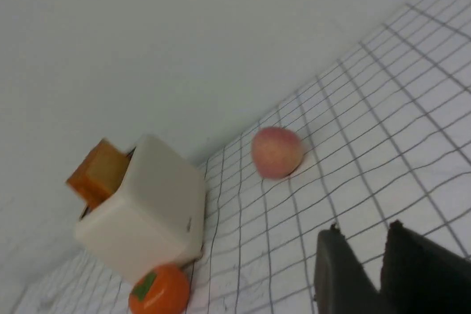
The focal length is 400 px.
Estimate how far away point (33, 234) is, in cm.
107.4
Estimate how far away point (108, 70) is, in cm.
80.5
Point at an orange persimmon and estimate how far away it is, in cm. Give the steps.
Pixel: (160, 292)
Edge pixels: (132, 289), (189, 289)
Apparent size = 189 − 132 = 57 px
True size ≈ 7.9 cm
Distance from the camera = focal length × true size ÷ apparent size = 400 × 7.9 ÷ 57 = 55.4 cm
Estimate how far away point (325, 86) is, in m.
0.704
